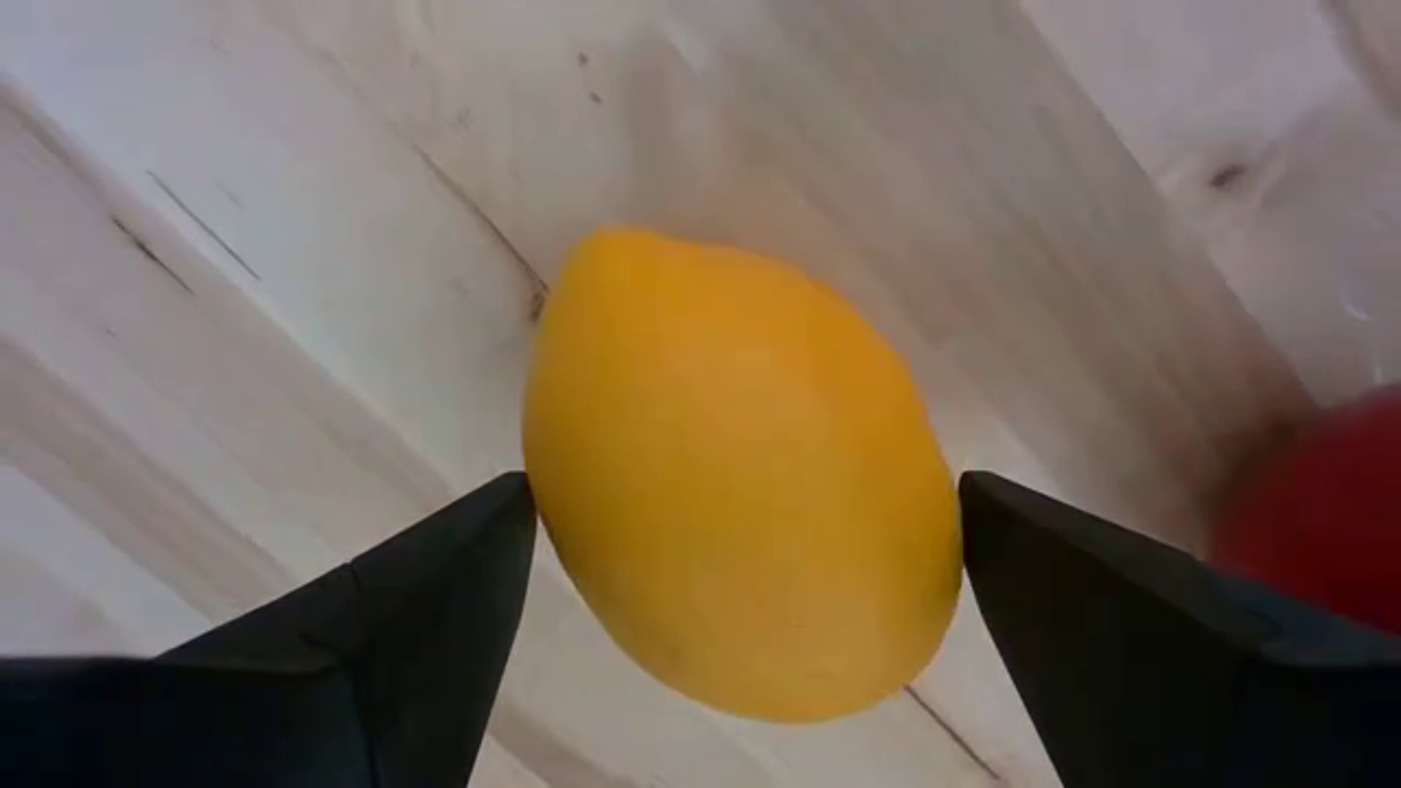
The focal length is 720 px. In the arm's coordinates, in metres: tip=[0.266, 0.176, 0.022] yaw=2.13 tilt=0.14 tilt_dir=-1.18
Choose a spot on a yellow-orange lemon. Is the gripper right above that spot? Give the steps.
Yellow-orange lemon: pixel (745, 473)
Going straight down, the gripper lands at: (767, 510)
Gap right in the image ≈ -0.003 m
Gap up in the image ≈ 0.015 m
Image right, in the arm's axes = (cos(yaw), sin(yaw)) = (cos(2.13), sin(2.13)) = (-0.531, 0.848)
Image up, in the arm's axes = (-sin(yaw), cos(yaw)) = (-0.848, -0.531)
Move = gap right × image right + gap up × image up = -0.003 × (-0.531, 0.848) + 0.015 × (-0.848, -0.531) = (-0.011, -0.011) m
New position = tip + move = (0.266, 0.176) + (-0.011, -0.011) = (0.255, 0.165) m
Length of the move = √((-0.011)² + (-0.011)²) = 0.016 m
Lined up (within 0.02 m)? 0.016 < 0.02, so yes
